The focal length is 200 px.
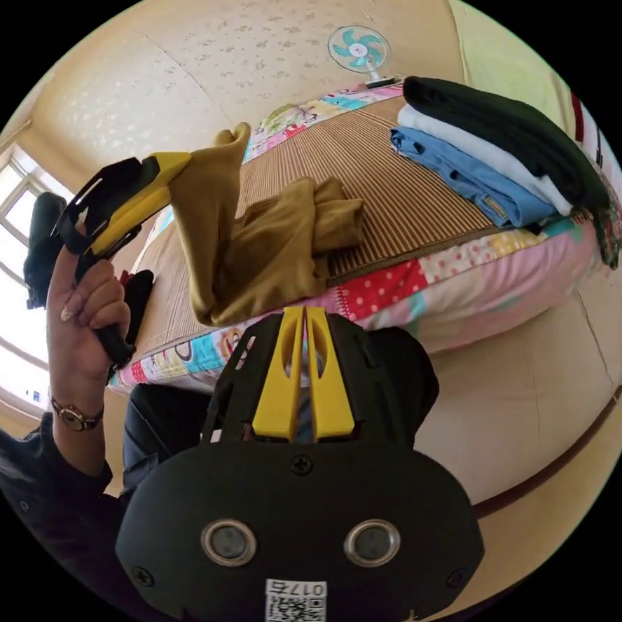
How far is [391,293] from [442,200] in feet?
0.754

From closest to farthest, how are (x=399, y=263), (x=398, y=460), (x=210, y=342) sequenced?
(x=398, y=460) < (x=399, y=263) < (x=210, y=342)

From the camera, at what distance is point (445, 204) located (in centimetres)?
29.1

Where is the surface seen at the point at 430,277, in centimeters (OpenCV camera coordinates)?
(18.0, -5.1, 26.3)

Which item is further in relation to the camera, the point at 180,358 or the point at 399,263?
the point at 180,358

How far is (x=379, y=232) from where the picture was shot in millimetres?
325

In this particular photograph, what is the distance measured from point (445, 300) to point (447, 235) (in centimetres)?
10.9

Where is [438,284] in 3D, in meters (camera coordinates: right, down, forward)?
(0.193, -0.040, 0.263)

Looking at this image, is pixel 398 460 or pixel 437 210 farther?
pixel 437 210

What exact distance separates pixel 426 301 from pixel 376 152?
1.591 ft

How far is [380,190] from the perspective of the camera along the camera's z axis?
0.373 metres

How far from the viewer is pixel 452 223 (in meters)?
0.271

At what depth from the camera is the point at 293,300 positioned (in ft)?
1.047

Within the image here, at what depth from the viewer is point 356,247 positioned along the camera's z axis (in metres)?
0.329

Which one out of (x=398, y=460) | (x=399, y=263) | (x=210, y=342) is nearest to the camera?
(x=398, y=460)

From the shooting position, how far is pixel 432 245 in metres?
0.271

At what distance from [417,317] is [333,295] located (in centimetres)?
14.0

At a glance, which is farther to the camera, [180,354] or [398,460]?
[180,354]

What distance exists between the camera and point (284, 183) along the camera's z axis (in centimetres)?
57.6

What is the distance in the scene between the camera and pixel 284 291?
1.027 ft

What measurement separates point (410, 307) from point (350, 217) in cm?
17.6

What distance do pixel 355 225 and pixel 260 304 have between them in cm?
20.9

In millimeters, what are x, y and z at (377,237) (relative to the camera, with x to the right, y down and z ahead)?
(117, -129, 322)
